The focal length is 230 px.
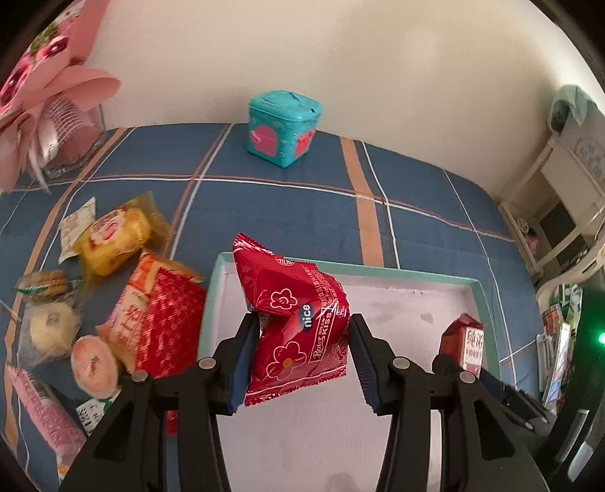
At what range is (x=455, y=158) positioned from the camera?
386 millimetres

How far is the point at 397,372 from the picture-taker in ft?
0.226

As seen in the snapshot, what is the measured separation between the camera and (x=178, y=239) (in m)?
0.203

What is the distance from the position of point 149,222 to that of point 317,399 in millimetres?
212

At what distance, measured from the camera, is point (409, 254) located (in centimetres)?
25.1

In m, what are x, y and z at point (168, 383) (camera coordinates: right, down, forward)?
(-0.048, 0.045, 0.066)

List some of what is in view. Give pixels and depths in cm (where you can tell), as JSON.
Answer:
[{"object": "pink packet", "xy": [41, 412]}, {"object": "biscuit packet", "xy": [463, 340], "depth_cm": 14.6}, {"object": "yellow packet", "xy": [113, 238], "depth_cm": 15.3}, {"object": "pink gift box", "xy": [56, 125]}, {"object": "red-and-orange bag", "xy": [159, 318], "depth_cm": 13.5}, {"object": "teal tin", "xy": [284, 128], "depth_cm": 23.8}]

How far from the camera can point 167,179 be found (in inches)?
9.31

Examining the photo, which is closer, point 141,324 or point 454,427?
point 454,427

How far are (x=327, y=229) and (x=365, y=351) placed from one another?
0.565ft

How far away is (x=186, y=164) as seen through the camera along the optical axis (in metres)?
0.257

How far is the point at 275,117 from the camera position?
23.0 cm

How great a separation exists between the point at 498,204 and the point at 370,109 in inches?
18.14

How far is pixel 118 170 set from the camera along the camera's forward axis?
23.3 centimetres

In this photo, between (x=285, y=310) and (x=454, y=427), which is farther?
(x=285, y=310)

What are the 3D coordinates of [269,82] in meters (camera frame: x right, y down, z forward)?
(-0.051, -0.279, 0.284)

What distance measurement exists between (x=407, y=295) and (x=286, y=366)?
17.4 cm

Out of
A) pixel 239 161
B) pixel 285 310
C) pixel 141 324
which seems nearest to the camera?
pixel 285 310
